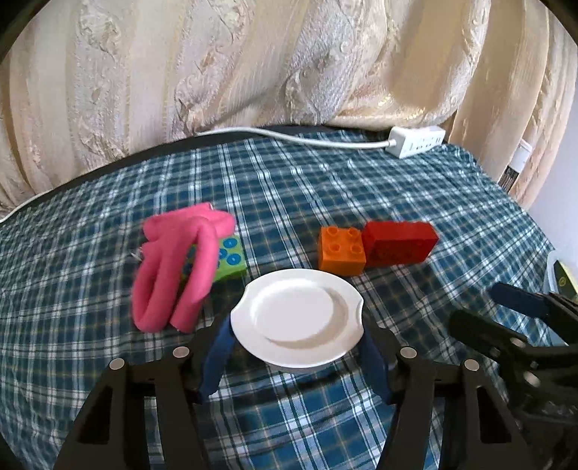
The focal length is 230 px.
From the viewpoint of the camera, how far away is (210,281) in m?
0.135

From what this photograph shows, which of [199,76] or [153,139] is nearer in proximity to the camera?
[199,76]

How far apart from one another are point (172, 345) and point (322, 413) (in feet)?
0.326

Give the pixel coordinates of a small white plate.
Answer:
(297,318)

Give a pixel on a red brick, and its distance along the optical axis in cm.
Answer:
(400, 243), 15.8 cm

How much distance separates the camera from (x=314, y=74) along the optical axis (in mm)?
246

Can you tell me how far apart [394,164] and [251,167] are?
200mm

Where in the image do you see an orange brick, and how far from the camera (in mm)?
[342, 251], 158 mm

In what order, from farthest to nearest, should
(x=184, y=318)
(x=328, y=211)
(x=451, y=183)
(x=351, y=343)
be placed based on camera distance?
(x=451, y=183)
(x=328, y=211)
(x=184, y=318)
(x=351, y=343)

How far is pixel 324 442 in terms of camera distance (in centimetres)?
8.7

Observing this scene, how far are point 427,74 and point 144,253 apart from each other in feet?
1.457

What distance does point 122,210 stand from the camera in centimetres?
20.3

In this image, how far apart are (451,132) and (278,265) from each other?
0.542 metres

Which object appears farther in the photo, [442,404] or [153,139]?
[153,139]

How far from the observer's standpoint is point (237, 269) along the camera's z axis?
0.152 metres

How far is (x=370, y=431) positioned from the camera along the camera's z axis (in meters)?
0.090

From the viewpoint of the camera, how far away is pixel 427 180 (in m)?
0.277

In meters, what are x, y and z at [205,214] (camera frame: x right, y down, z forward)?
(-0.067, -0.017, 0.177)

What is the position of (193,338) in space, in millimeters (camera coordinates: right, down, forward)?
(-39, 41, 82)

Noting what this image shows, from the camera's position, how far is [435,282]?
16.3 cm
